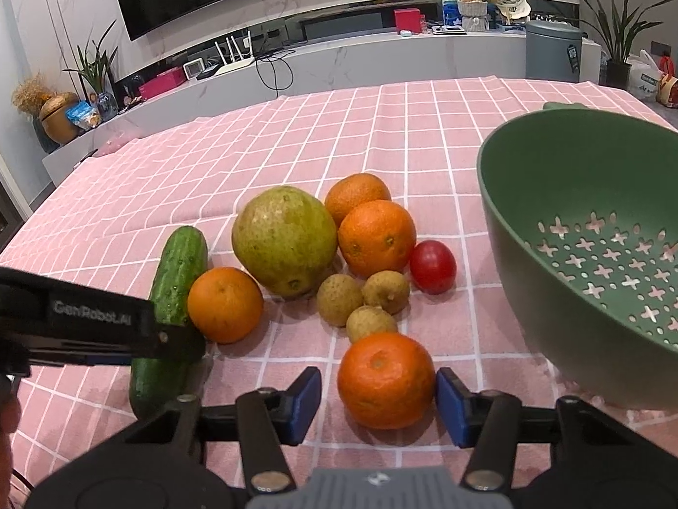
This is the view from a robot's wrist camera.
Find the true width of the red tomato. Answer in cm. Return JSON. -> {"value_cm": 2.6}
Depth-wise, which is further back, the green bowl or the cucumber? Return JSON. -> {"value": "green bowl"}
